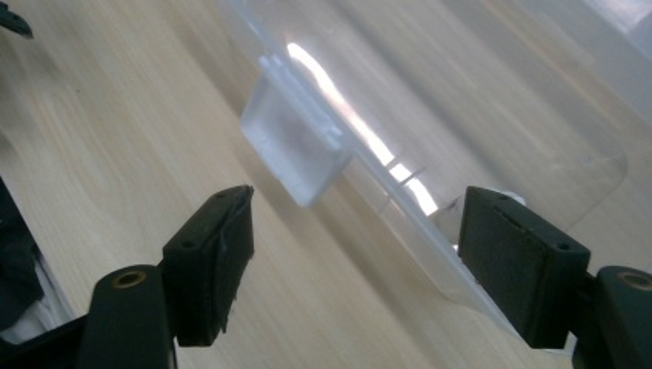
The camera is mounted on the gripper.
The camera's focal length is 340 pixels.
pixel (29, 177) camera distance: 26.2 centimeters
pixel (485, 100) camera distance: 25.8 centimeters
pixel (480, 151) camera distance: 25.0 centimeters
